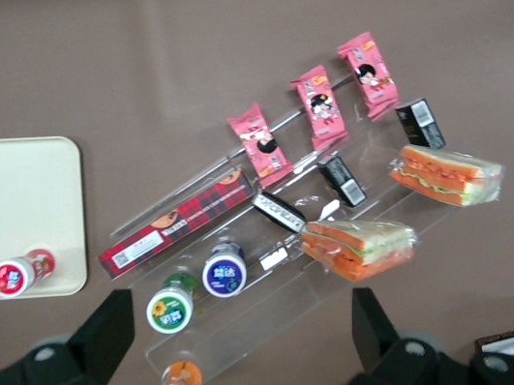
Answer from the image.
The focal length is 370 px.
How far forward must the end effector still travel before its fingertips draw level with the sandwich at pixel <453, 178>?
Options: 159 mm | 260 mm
260 mm
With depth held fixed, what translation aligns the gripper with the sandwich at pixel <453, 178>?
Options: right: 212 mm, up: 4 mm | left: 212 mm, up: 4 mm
right: 212 mm, up: 4 mm
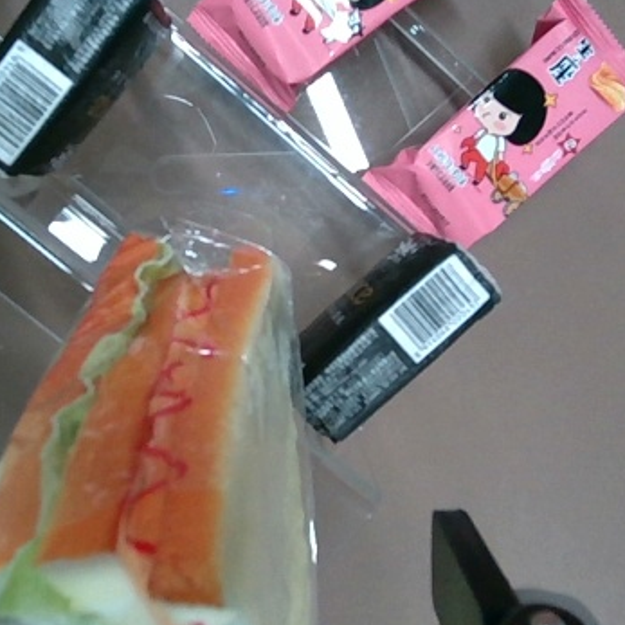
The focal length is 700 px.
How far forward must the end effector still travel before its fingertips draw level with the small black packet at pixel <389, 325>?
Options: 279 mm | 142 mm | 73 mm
73 mm
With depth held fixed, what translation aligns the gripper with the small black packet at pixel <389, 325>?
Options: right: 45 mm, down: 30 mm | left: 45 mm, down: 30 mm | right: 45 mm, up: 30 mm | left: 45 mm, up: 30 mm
right: 45 mm, up: 30 mm
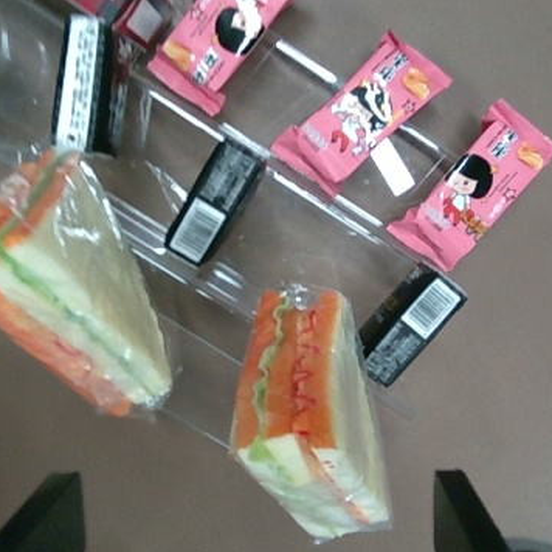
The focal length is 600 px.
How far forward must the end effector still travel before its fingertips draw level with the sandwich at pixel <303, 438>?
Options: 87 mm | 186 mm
87 mm
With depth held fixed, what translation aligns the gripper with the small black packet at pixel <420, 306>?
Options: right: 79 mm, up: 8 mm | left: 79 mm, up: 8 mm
right: 79 mm, up: 8 mm
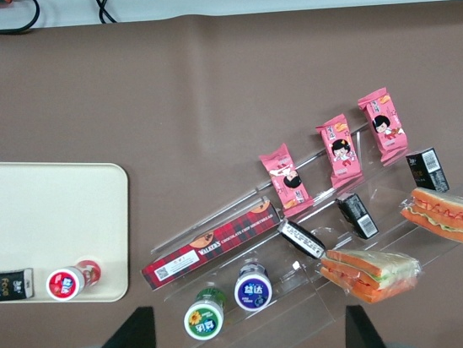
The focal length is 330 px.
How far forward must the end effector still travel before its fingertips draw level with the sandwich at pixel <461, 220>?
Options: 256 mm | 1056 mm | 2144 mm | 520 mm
256 mm
